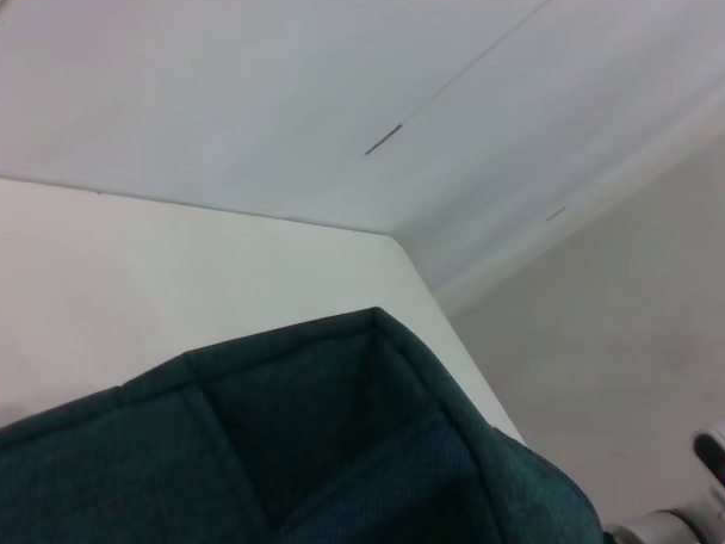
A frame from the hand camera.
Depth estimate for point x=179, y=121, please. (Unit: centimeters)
46.1
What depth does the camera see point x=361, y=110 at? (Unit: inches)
22.6
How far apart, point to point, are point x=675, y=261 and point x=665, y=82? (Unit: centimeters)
57.1
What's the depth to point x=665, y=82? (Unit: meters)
0.917
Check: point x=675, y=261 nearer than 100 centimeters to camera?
No.
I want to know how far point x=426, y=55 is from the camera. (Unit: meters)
0.551
